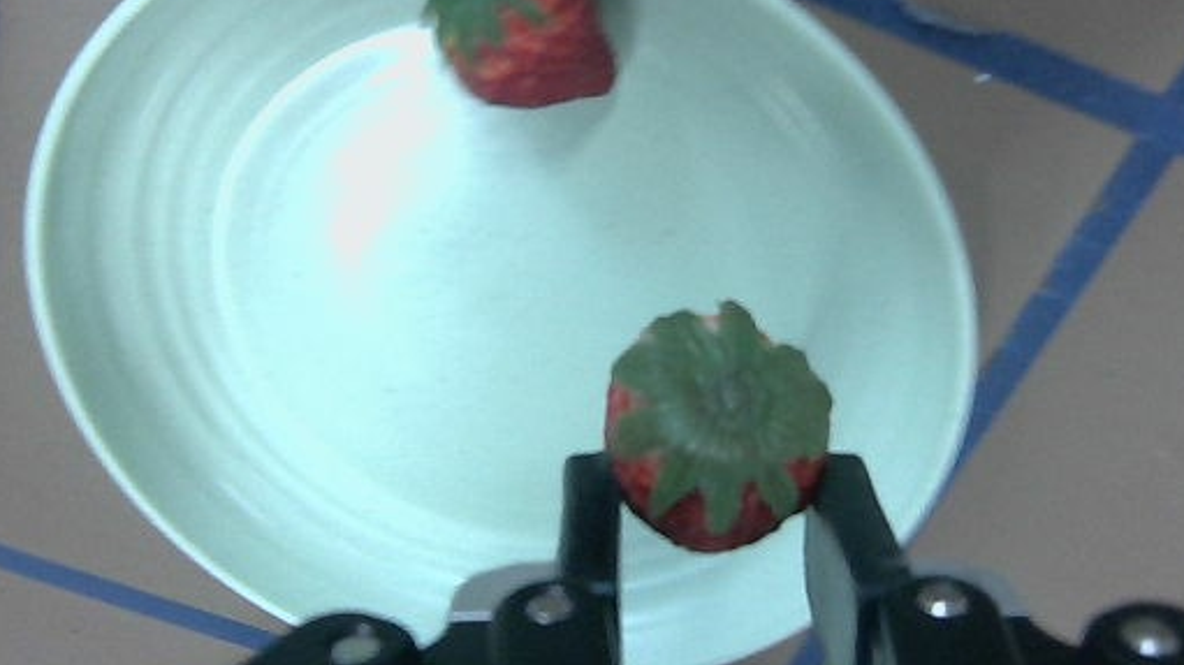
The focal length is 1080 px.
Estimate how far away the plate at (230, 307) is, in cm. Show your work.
Actual size ≈ 18.8 cm
Opposite edges: (40, 339), (926, 152)
Apparent size = √((926 - 40)² + (339 - 152)²) = 906 px
Depth = focal length × actual size / apparent size = 1080 × 18.8 / 906 = 22.4 cm
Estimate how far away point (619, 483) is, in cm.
14.6
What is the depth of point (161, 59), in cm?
20.8
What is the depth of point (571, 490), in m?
0.143
